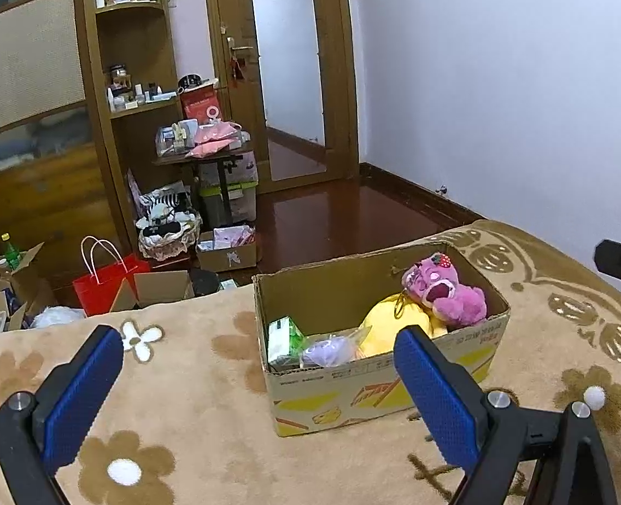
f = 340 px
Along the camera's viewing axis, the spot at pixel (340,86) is 6.6 feet out.
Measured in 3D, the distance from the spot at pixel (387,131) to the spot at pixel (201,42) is 4.1 feet.
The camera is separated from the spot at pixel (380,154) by 7.0 feet.
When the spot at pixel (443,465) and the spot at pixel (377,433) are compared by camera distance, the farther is the spot at pixel (377,433).
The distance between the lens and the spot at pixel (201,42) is 5.0 feet.
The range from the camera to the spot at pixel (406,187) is 6.5 feet.
